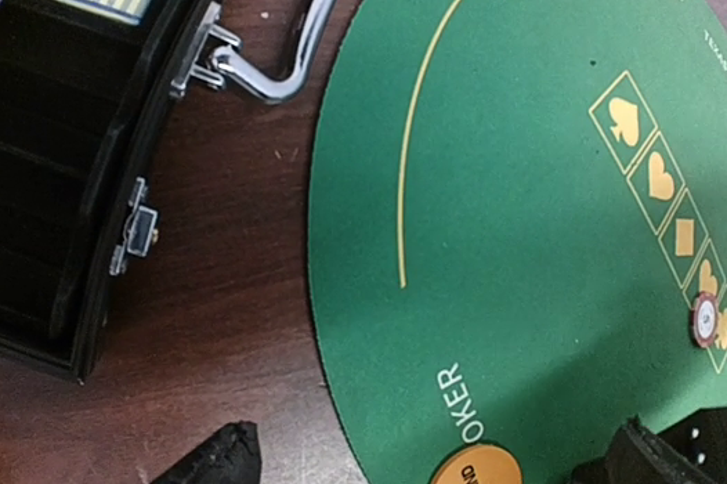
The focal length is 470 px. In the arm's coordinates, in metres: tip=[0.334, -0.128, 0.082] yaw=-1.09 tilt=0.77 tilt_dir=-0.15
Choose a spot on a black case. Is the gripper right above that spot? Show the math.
Black case: at (75, 90)
Where the gripper would land: (336, 390)
Gap right in the image ≈ -0.099 m
Gap up in the image ≈ 0.097 m
Image right, in the arm's axes = (cos(yaw), sin(yaw)) = (cos(-1.09), sin(-1.09)) = (0.462, -0.887)
Image up, in the arm's axes = (-sin(yaw), cos(yaw)) = (0.887, 0.462)
Move = gap right × image right + gap up × image up = -0.099 × (0.462, -0.887) + 0.097 × (0.887, 0.462) = (0.040, 0.133) m
Goal = tip + move = (0.334, -0.128) + (0.040, 0.133) = (0.374, 0.005) m
Distance to move = √(0.040² + 0.133²) = 0.139 m
Lined up (within 0.02 m)? 0.139 ≥ 0.02, so no
